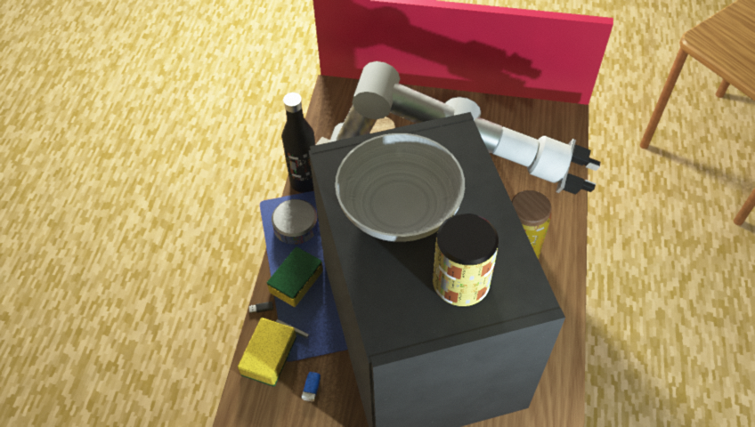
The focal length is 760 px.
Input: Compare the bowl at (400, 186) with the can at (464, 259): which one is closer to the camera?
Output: the can
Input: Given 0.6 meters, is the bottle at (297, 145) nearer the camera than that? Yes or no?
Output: no
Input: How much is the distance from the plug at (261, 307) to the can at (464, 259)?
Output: 0.55 meters
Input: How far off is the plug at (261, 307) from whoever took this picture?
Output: 1.33 meters
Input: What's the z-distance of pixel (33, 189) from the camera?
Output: 2.43 meters
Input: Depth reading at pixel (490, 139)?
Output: 1.28 meters
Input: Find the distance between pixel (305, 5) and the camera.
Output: 2.92 meters
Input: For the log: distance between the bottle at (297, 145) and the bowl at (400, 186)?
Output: 0.34 meters
